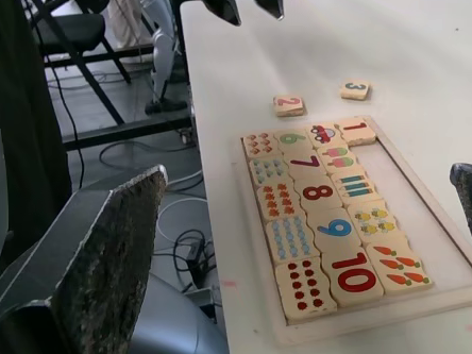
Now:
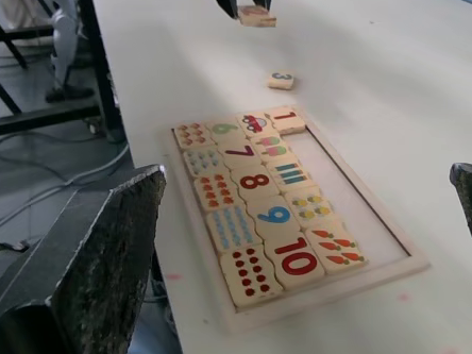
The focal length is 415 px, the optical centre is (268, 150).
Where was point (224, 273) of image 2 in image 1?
[278, 284]
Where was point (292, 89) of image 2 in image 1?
[366, 100]
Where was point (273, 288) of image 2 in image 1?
[327, 304]
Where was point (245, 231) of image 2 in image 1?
[303, 242]
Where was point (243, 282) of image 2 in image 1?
[296, 294]
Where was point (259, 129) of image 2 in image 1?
[327, 139]
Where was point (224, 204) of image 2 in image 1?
[285, 214]
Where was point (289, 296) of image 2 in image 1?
[343, 313]
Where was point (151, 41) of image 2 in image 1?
[230, 55]
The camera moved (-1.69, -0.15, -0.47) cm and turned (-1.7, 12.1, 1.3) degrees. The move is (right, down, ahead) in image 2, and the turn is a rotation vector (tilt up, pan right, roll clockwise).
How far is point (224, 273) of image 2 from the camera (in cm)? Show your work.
In image 1: (278, 284)
Lens distortion: small
Corrected for the turn = (278, 284) rotated by (1.7, -12.1, -1.3) degrees = (193, 273)
Shift in x = 193 − 224 = -31 px
Pixels from centre = 193 − 268 = -75 px
Depth = (focal length × move right − pixels from centre × move ahead) / shift = (415 × (-1.69) − (-75) × (-0.47)) / (-31) = (-701.35 − 35.25) / (-31) = -736.6 / (-31) = 23.8 cm
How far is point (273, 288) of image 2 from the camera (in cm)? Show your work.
In image 1: (327, 304)
Lens distortion: small
Corrected for the turn = (327, 304) rotated by (1.7, -12.1, -1.3) degrees = (242, 289)
Shift in x = 242 − 273 = -31 px
Pixels from centre = 242 − 268 = -26 px
Depth = (focal length × move right − pixels from centre × move ahead) / shift = (415 × (-1.69) − (-26) × (-0.47)) / (-31) = (-701.35 − 12.22) / (-31) = -713.57 / (-31) = 23.0 cm
